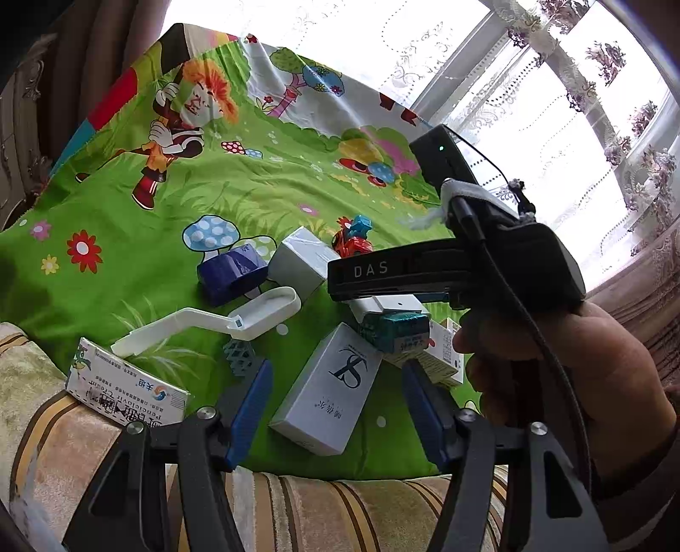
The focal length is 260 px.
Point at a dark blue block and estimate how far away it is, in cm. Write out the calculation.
Pixel: (237, 271)
Edge pixels: (222, 253), (243, 294)
Size in pixels = sqrt((243 - 222)^2 + (294 - 253)^2) = 46 px
True size ≈ 3.4 cm
Depth = focal length * true size / size in pixels = 260 * 3.4 / 46 = 19.2 cm
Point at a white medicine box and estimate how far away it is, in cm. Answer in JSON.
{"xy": [319, 411], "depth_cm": 14.3}
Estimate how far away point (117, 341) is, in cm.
11.7
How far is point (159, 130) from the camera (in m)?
0.209
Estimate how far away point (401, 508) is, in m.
0.121
